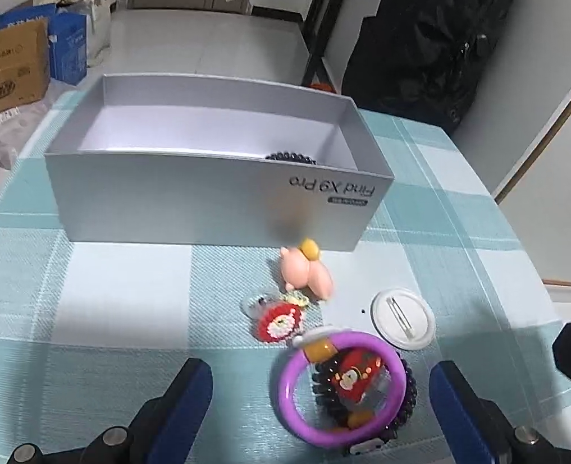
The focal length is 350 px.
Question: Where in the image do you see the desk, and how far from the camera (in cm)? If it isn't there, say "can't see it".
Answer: [95, 289], 16 centimetres

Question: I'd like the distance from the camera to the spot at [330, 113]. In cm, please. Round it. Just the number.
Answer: 24

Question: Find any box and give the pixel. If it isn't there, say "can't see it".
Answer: [219, 200]

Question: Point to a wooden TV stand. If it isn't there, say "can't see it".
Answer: can't see it

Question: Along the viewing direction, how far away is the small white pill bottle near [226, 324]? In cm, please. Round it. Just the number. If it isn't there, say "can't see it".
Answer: can't see it

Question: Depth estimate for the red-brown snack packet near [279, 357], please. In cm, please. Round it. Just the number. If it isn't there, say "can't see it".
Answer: can't see it

